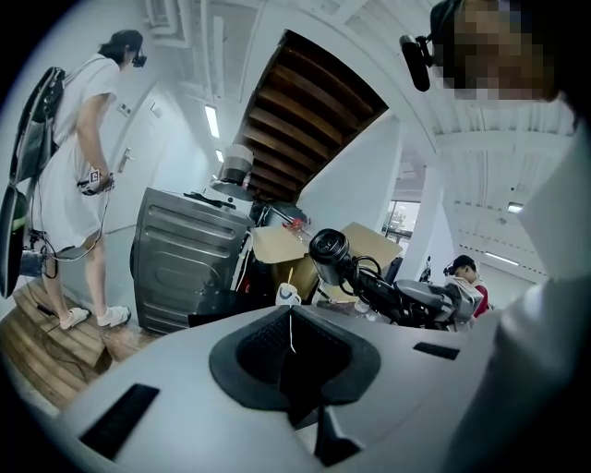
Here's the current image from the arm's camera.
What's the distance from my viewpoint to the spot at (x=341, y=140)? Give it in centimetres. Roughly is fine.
159 centimetres
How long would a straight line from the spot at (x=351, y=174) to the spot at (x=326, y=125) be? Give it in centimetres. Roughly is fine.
70 centimetres
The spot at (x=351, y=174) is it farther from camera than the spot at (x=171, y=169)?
No
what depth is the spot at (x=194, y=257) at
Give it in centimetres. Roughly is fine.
56 centimetres
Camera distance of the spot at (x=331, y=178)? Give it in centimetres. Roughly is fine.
193 centimetres
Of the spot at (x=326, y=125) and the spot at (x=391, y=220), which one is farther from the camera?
The spot at (x=391, y=220)
